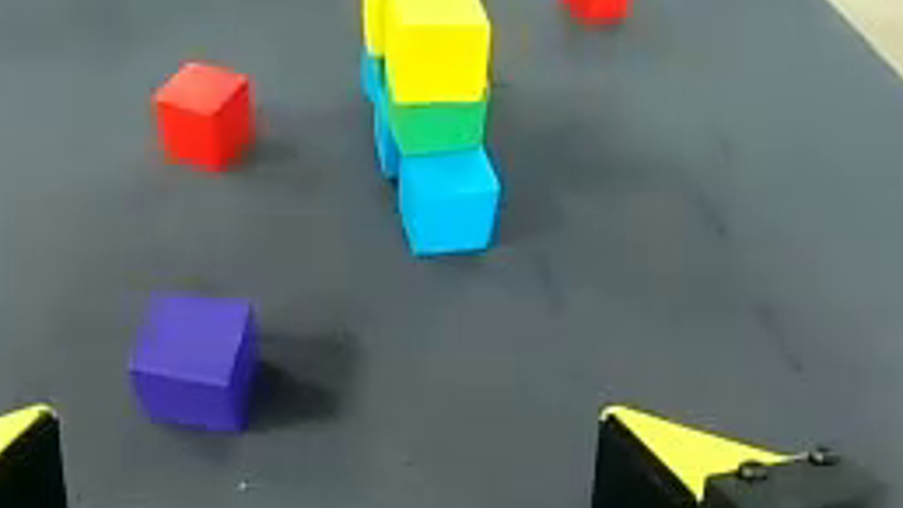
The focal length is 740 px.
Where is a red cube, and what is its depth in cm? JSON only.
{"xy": [201, 113], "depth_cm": 28.8}
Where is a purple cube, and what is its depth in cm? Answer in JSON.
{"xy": [197, 355], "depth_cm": 20.0}
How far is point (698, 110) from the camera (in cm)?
34.5
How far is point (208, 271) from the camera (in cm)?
26.3
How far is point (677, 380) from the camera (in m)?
0.23
